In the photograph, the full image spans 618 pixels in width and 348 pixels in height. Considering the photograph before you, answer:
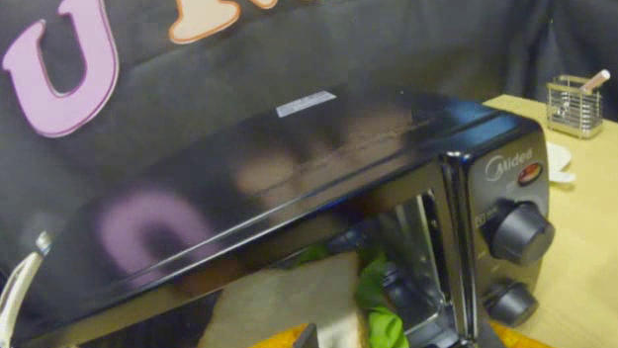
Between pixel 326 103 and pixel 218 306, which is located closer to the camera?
pixel 218 306

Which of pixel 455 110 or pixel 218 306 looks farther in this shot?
pixel 218 306

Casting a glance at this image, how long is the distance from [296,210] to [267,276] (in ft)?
0.409

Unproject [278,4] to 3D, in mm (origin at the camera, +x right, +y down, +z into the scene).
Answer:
(-76, -331, 487)

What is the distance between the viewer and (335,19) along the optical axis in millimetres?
518

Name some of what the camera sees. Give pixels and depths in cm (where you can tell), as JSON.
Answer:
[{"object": "white cup", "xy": [559, 164], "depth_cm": 35.3}, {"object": "oven", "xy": [277, 228], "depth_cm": 10.4}, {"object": "sandwich", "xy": [297, 317]}, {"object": "small wire holder", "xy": [573, 105]}]

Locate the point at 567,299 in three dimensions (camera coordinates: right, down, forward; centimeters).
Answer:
(21.2, 12.2, 19.0)

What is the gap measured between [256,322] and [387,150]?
0.136m

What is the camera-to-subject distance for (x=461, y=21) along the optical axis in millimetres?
555

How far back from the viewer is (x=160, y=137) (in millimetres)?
543

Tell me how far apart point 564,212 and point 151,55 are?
0.668 m

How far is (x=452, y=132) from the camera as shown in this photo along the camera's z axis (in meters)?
0.126

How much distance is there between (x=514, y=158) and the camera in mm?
113

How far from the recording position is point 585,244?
0.230m

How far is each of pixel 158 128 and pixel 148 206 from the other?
417 millimetres

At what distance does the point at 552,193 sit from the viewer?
325 millimetres

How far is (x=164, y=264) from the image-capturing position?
10.8 centimetres

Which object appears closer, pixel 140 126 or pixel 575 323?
pixel 575 323
